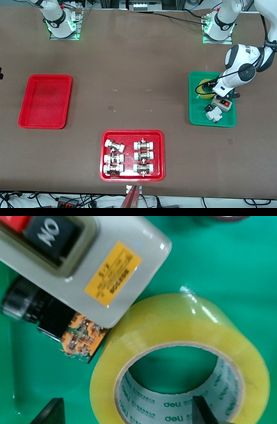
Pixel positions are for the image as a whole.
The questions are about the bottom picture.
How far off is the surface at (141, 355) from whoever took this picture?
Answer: The depth is 4.9 inches.
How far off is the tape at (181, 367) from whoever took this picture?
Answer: The depth is 7.2 inches.
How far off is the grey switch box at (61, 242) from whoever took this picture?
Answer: The depth is 3.9 inches.
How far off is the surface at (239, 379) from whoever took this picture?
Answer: The depth is 5.3 inches.
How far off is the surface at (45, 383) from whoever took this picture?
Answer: The depth is 7.6 inches.
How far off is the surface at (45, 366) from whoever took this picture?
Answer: The depth is 7.3 inches.
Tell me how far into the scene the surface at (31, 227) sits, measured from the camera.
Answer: Roughly 3.8 inches from the viewpoint.
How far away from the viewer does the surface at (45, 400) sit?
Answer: Estimated at 7.9 inches.
